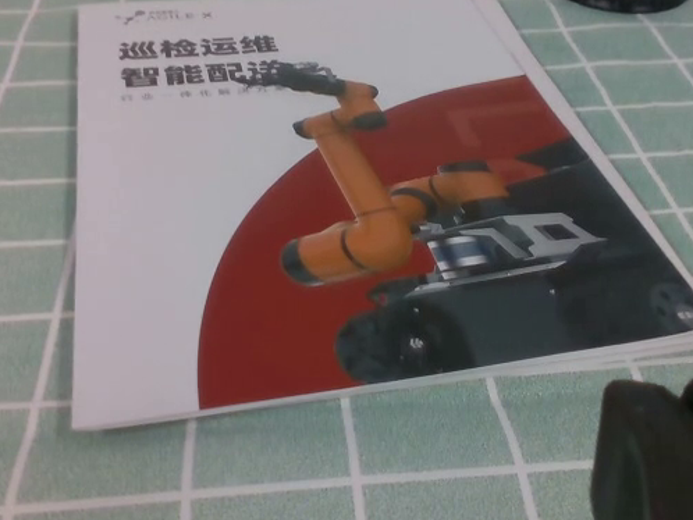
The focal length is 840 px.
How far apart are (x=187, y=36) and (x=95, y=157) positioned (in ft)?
0.355

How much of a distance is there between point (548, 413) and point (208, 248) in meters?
0.131

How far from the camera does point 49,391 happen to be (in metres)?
0.253

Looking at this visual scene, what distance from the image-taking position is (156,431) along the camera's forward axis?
0.794 feet

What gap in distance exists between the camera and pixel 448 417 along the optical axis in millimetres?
246

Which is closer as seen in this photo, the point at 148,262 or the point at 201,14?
the point at 148,262

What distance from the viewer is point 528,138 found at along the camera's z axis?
1.176 feet

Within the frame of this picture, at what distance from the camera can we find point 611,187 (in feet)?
1.094

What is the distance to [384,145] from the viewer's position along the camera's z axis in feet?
1.157

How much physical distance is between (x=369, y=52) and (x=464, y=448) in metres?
0.236

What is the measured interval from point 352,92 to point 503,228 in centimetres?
11.2

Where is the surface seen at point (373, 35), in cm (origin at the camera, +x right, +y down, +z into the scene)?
(1.4, -11.4, 42.7)

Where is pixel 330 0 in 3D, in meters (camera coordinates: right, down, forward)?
(-0.009, -0.140, 0.456)

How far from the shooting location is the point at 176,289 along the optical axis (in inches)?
11.21

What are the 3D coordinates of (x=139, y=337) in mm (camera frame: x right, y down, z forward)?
(-66, 25, 268)

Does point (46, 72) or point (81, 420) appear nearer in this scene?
point (81, 420)

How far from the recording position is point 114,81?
38.9 cm

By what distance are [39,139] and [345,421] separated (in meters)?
0.194

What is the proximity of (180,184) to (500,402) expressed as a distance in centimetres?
15.4

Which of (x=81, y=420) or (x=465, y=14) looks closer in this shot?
(x=81, y=420)

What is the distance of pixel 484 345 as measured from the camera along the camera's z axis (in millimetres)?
268
